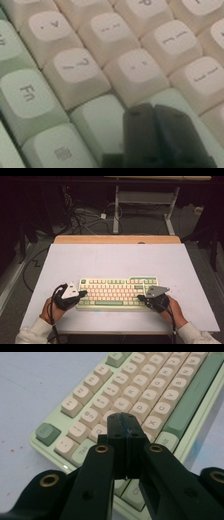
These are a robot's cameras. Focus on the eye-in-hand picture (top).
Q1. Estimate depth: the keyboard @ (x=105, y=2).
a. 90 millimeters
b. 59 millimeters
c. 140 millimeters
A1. c

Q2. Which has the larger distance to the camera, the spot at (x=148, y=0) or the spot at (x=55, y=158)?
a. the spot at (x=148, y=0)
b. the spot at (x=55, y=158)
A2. a

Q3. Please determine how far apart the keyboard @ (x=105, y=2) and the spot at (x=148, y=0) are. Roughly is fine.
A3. 17 millimeters.

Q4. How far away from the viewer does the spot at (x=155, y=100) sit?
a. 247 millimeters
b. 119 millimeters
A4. b

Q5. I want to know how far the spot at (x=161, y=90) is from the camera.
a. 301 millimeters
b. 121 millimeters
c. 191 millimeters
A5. b

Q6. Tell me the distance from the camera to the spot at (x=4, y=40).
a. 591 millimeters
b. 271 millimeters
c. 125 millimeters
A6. c

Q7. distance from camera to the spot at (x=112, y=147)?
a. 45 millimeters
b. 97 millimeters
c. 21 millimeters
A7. b

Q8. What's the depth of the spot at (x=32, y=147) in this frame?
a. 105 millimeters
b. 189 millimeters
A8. a

